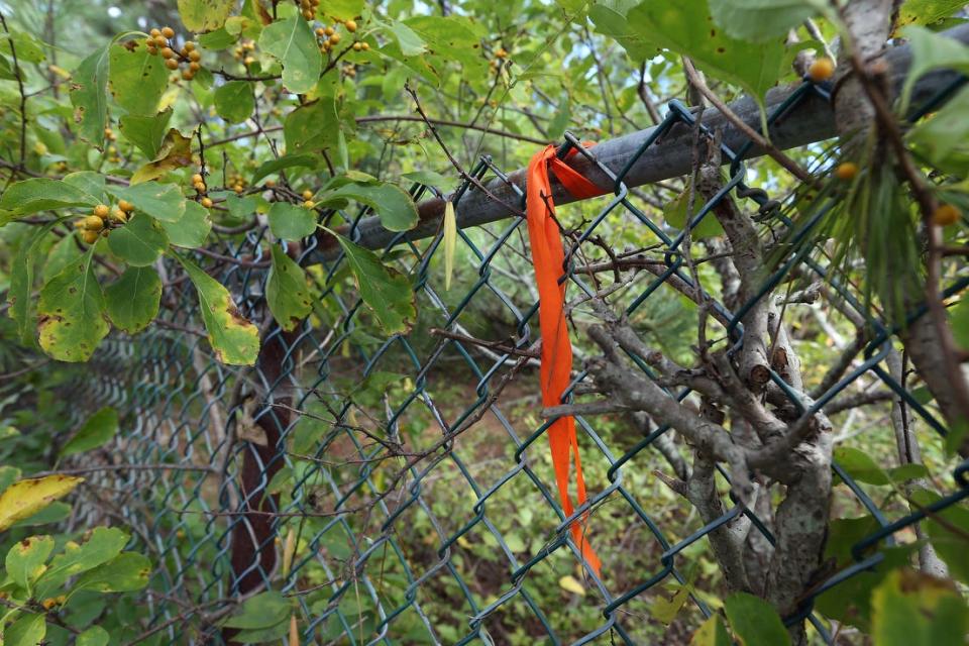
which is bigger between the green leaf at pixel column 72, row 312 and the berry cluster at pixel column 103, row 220 green leaf
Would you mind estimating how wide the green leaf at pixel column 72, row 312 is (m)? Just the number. 0.036
